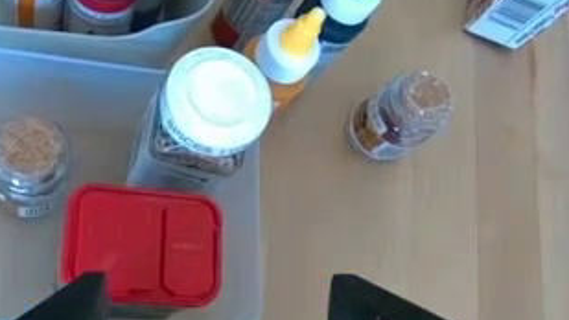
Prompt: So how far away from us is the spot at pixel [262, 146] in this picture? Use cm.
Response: 37.1 cm

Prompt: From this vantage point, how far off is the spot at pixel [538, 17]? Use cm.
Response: 43.5 cm

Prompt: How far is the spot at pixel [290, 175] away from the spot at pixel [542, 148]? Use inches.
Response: 7.7 in

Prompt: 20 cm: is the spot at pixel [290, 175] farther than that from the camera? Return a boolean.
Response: true

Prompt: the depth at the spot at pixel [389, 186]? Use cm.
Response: 39.7 cm

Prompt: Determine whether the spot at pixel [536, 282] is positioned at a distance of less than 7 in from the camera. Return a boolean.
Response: false

